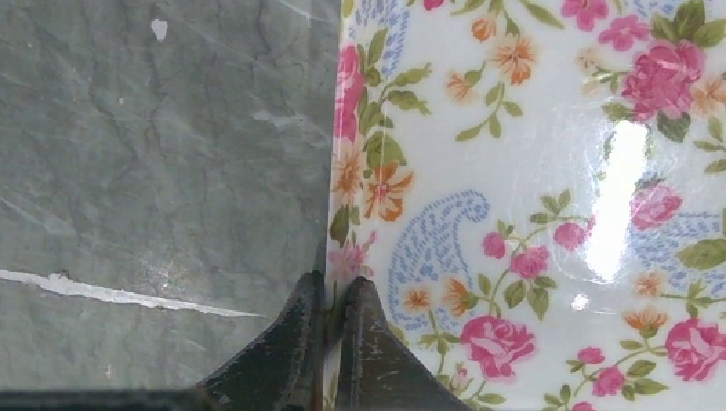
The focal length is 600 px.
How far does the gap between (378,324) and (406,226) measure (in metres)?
0.041

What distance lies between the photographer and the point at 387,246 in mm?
147

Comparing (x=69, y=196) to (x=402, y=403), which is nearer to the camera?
(x=402, y=403)

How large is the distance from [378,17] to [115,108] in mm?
65

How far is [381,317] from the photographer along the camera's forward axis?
113mm

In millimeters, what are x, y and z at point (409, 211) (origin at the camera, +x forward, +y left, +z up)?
(144, -11, -2)

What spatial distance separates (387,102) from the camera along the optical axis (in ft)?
0.446

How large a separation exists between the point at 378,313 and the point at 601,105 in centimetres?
7.0

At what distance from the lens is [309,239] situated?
0.495 feet

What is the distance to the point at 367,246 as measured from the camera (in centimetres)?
14.7

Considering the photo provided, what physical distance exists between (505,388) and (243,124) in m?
0.097

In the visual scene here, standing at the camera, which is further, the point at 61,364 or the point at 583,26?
the point at 61,364

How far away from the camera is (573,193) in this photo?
0.141 metres

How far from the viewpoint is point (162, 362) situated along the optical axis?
164 millimetres

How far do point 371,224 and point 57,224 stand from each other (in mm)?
80

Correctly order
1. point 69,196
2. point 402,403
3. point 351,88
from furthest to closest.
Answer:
point 69,196 > point 351,88 > point 402,403

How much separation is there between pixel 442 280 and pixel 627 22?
0.238 ft

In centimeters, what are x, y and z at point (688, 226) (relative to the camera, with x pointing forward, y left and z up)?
(14.3, -7.9, -0.5)

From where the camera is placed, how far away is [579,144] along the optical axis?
0.452 ft

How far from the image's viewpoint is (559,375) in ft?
0.517

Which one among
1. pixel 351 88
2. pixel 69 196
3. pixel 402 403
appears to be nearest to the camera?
pixel 402 403

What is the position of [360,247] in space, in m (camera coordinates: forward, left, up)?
(0.145, 0.000, -0.010)
